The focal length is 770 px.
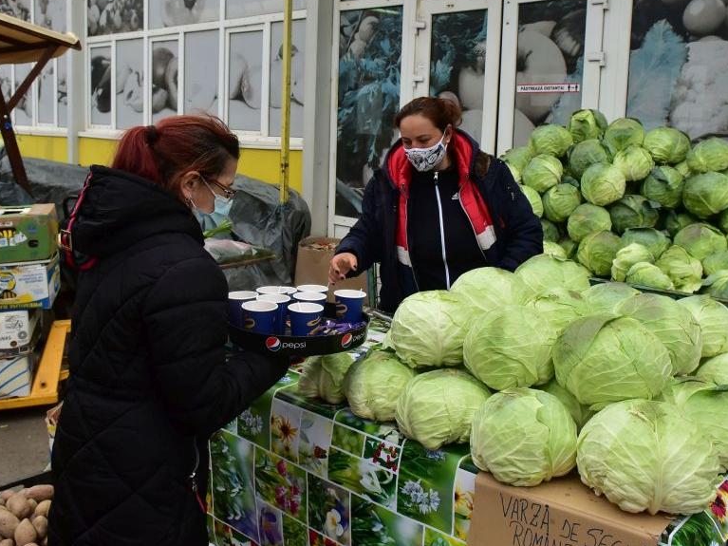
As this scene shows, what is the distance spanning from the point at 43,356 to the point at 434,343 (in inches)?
188

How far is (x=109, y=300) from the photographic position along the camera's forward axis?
6.38ft

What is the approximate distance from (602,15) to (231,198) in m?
4.80

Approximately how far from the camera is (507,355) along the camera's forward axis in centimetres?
197

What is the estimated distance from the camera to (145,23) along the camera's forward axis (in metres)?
11.7

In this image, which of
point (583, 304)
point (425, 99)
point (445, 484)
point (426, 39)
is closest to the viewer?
point (445, 484)

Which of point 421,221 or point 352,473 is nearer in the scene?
point 352,473

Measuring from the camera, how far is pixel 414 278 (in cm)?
361

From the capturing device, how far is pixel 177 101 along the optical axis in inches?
446

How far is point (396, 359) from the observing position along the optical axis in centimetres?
228

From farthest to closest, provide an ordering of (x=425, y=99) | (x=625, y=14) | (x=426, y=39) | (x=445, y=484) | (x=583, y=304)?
(x=426, y=39)
(x=625, y=14)
(x=425, y=99)
(x=583, y=304)
(x=445, y=484)

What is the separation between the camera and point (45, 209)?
5.82 m

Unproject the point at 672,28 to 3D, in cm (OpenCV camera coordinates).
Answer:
(231, -183, 570)

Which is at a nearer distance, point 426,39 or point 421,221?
point 421,221

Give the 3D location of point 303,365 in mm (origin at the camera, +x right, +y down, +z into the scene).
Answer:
(-193, 294, 2456)

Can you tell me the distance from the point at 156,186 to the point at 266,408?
831 millimetres

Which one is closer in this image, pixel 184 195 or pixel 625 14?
pixel 184 195

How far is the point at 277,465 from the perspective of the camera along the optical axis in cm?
243

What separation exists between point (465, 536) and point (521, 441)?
0.35 m

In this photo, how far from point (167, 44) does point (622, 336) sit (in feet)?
35.3

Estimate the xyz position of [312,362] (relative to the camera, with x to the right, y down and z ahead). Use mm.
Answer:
(-156, 273, 2351)

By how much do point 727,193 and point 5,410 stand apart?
17.2 ft

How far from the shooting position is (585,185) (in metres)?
4.42
